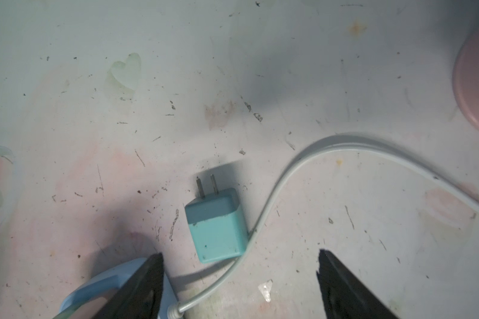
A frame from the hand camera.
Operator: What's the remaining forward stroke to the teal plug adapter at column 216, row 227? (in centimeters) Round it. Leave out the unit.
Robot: 5
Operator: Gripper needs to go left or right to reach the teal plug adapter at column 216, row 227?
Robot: left
